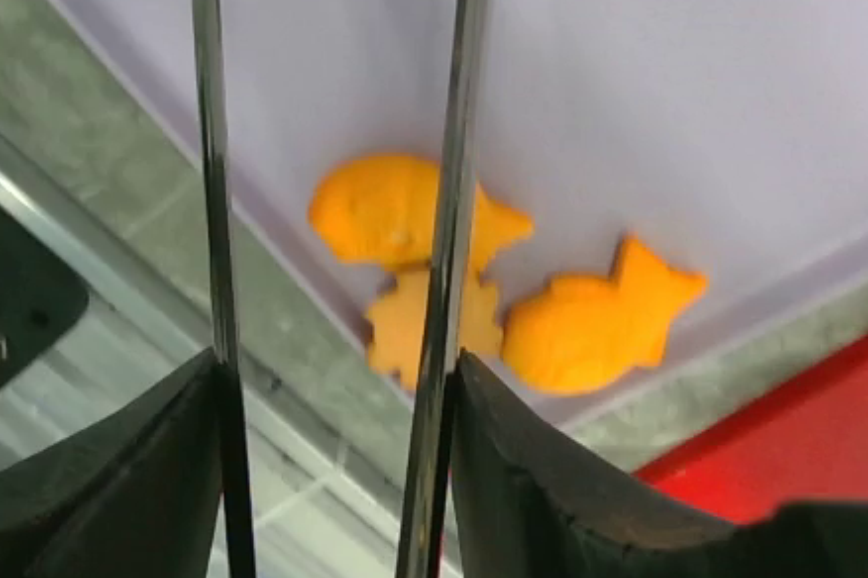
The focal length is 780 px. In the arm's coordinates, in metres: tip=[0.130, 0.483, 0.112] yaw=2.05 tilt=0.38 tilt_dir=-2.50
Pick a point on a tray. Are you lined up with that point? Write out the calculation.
Tray: at (738, 58)
Where the gripper would land: (368, 189)
Offset right in the image ~ 0.098 m
Offset up in the image ~ 0.034 m
Image right, in the arm's axes = (cos(yaw), sin(yaw)) = (cos(2.05), sin(2.05)) = (-0.461, 0.887)
Image up, in the arm's axes = (-sin(yaw), cos(yaw)) = (-0.887, -0.461)
Move = offset right * image right + offset up * image up = 0.098 * (-0.461, 0.887) + 0.034 * (-0.887, -0.461) = (-0.075, 0.071) m
Target = tip + move = (0.130, 0.483) + (-0.075, 0.071) = (0.055, 0.554) m
Length of the move = sqrt((-0.075)**2 + 0.071**2) = 0.103 m
Lined up (within 0.02 m)? 0.103 >= 0.02, so no
